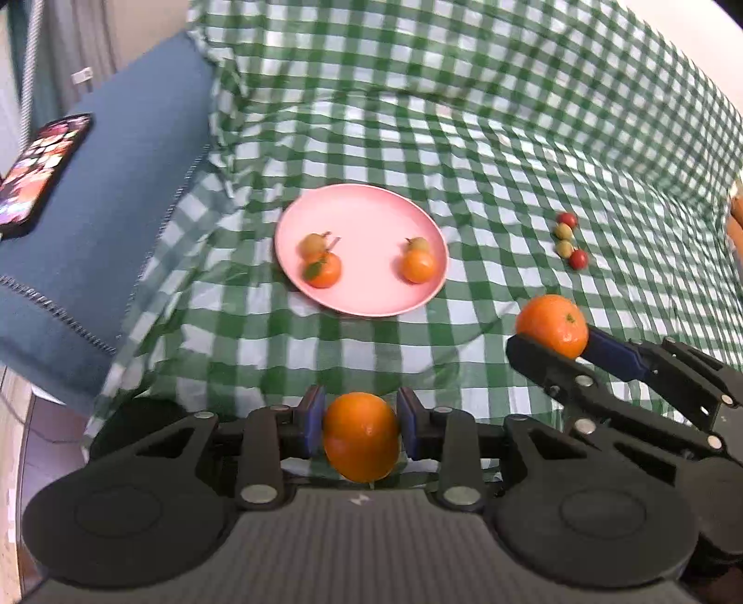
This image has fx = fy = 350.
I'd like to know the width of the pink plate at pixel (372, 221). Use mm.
Around 199 millimeters across.

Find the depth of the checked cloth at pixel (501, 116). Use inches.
Around 24.6 inches.

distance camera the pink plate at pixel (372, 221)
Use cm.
Looks like 43.0 centimeters.

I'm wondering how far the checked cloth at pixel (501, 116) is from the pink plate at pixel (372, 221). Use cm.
46.9 centimeters or so.

